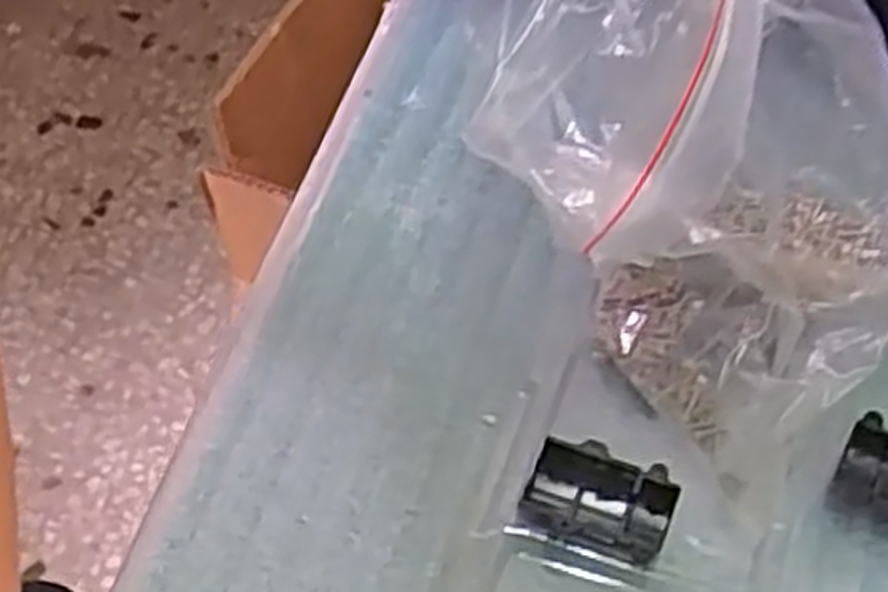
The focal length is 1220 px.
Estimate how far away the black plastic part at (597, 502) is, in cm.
31.6
